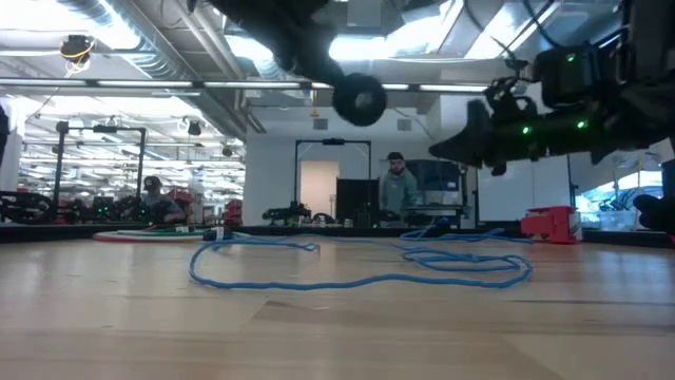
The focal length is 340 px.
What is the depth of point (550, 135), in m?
0.430
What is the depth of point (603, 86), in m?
0.407
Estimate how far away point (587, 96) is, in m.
0.422
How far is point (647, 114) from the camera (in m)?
0.380
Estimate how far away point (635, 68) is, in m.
0.406
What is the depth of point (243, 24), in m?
0.395
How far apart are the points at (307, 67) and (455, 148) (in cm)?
25.9
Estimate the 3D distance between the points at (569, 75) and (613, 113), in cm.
7.0
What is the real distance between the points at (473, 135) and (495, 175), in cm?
16.8
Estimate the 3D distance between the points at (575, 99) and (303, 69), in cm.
34.2
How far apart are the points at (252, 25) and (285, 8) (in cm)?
4.3
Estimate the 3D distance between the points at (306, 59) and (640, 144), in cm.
39.0
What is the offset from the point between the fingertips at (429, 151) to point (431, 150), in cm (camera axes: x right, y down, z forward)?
0.1, -0.1, -0.7
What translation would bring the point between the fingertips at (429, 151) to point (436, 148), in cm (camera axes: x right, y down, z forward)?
0.6, -0.3, -1.2
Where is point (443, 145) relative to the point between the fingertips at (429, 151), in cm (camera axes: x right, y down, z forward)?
1.5, -0.7, -2.2
